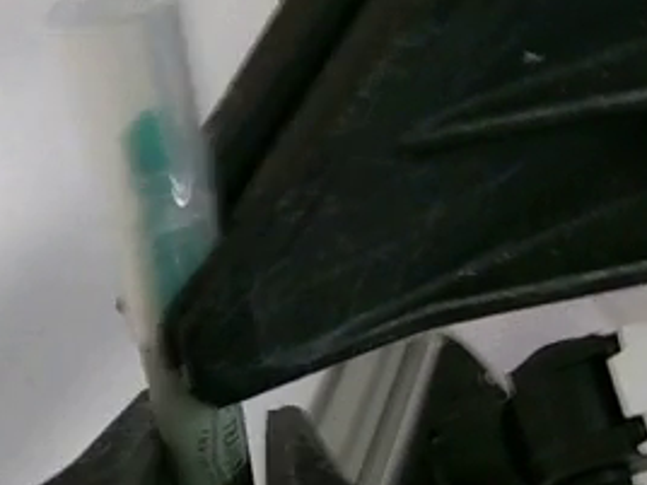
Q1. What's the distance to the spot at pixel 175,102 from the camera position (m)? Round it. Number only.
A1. 0.09

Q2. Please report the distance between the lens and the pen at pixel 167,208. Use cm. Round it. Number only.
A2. 10

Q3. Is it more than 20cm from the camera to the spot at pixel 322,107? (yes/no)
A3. No.

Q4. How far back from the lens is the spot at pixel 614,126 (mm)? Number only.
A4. 117

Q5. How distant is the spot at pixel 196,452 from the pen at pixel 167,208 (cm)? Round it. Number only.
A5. 3

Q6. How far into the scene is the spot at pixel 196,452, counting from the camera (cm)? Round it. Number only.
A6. 12

